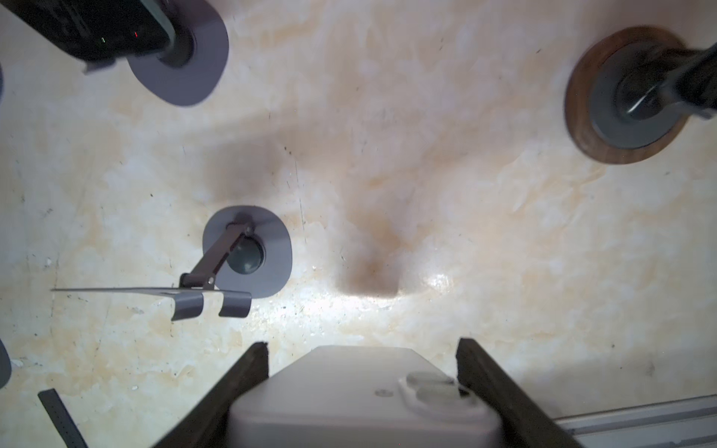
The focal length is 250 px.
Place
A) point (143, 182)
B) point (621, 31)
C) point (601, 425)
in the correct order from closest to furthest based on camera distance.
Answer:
point (621, 31), point (143, 182), point (601, 425)

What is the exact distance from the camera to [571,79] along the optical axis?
195 mm

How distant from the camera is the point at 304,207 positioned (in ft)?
0.73

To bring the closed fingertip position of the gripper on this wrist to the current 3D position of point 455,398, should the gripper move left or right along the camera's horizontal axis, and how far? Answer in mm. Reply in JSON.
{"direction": "right", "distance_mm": 25}

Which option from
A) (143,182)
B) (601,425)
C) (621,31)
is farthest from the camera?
(601,425)

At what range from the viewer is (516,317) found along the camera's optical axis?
231 millimetres

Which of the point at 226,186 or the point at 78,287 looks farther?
the point at 78,287

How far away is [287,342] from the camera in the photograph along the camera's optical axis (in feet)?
0.80

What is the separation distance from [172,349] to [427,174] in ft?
0.96

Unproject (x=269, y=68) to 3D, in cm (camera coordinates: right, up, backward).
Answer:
(-7.6, 11.5, -20.4)

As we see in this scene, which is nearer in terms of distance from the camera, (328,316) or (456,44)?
(456,44)

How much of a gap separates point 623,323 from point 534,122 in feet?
0.63

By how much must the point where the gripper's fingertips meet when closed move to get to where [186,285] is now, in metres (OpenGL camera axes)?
(-0.115, 0.009, -0.071)

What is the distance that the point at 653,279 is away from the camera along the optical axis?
22.0 centimetres

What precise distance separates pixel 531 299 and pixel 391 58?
9.05 inches

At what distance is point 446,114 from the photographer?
0.20 metres

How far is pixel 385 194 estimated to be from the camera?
8.55 inches

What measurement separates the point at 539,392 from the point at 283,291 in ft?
0.86

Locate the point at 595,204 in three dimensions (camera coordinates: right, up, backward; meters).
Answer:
(0.196, 0.011, -0.212)

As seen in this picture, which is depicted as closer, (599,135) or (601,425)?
(599,135)

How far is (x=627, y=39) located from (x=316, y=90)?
23.7 cm

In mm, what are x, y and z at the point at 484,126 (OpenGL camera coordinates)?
(99, 71, -205)

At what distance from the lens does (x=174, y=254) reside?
23.4cm

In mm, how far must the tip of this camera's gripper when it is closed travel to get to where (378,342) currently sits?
158

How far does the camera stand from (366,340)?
0.24m

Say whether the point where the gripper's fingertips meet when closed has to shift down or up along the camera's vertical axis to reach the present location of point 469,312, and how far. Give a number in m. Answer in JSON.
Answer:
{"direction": "down", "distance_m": 0.031}
